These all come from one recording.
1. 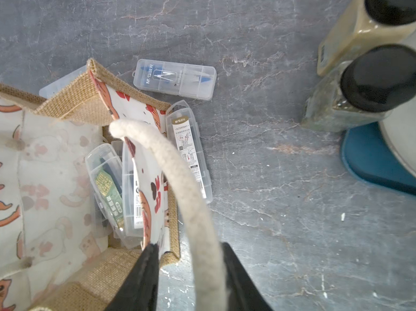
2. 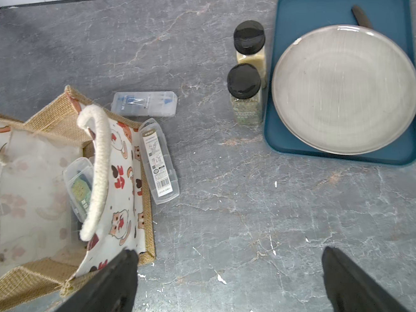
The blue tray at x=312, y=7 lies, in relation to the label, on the right side of it in the image.
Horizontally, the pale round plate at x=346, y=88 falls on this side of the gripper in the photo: right
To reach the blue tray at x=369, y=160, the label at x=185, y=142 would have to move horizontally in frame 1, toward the right.
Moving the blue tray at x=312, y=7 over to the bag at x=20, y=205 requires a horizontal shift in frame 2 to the left.
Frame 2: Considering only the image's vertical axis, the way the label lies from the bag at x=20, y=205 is up.
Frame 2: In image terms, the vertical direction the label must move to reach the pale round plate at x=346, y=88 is up.
